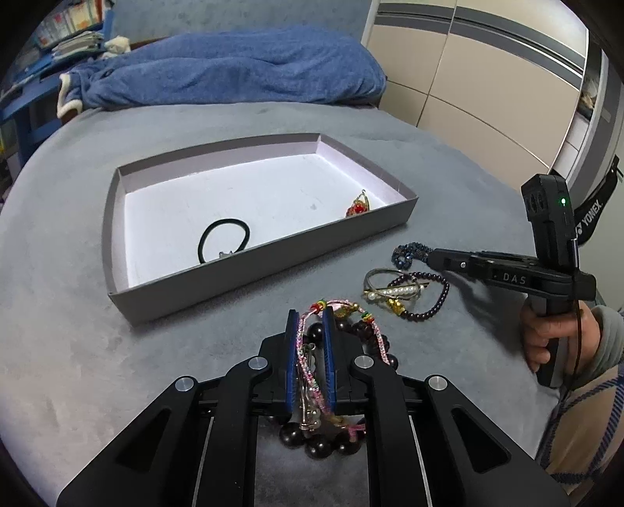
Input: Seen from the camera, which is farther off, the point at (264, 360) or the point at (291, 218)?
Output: the point at (291, 218)
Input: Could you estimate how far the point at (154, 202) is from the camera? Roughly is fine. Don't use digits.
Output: twenty-one centimetres
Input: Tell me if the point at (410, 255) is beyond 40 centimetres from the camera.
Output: no
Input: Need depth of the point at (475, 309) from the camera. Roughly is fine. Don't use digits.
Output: nineteen centimetres
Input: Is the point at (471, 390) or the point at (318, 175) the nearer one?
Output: the point at (471, 390)
